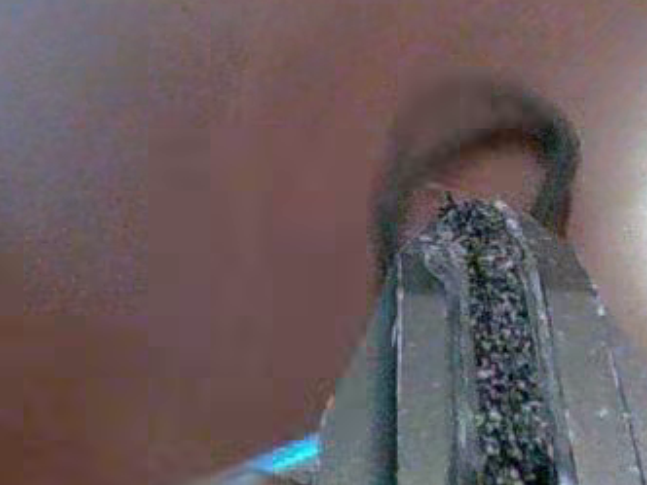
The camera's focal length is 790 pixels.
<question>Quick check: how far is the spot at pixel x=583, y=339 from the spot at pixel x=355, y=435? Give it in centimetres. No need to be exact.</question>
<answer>3 centimeters</answer>
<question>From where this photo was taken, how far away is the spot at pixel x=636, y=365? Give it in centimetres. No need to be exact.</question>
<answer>8 centimeters</answer>
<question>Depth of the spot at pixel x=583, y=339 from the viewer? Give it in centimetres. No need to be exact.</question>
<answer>8 centimeters</answer>
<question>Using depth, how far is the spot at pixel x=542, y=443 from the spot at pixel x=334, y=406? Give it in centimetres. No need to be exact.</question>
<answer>2 centimeters</answer>
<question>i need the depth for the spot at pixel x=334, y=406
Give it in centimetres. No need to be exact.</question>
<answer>7 centimeters</answer>
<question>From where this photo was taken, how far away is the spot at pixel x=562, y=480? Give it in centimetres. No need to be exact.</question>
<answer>7 centimeters</answer>
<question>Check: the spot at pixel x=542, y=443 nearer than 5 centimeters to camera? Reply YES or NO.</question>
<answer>NO</answer>
